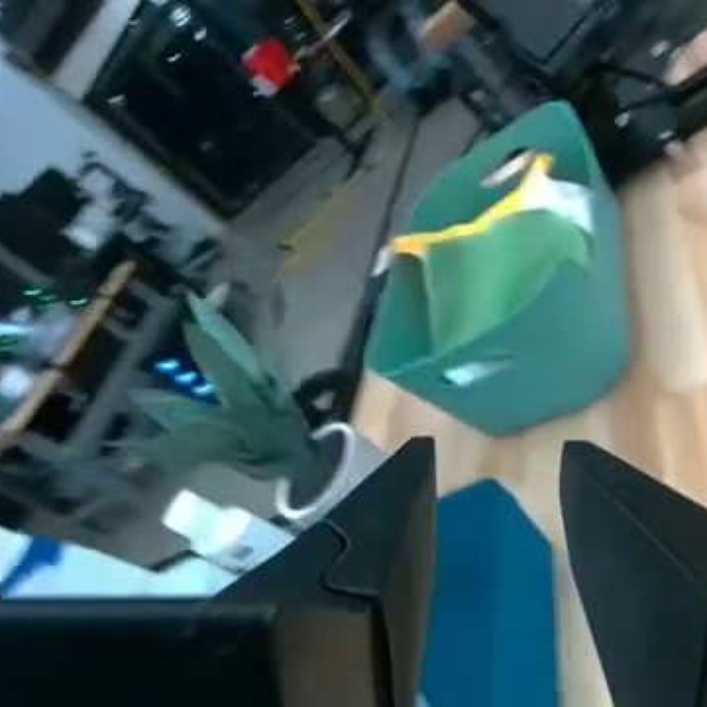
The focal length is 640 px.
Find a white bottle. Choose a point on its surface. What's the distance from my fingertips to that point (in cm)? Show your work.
Where the fingertips would meet: pixel (504, 470), depth: about 11.0 cm
White bottle: pixel (234, 539), depth: about 42.1 cm
Forward = object depth - fingertip depth = 42.1 - 11.0 = 31.1 cm
Right of the fingertips: about -15.0 cm
Down from the fingertips: about 10.0 cm
Total distance = sqrt(forward^2 + right^2 + down^2) = sqrt(31.1^2 + (-15.0)^2 + 10.0^2) = 35.9 cm
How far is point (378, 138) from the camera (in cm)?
466.6
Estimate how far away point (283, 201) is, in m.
5.12
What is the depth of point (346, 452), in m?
0.56
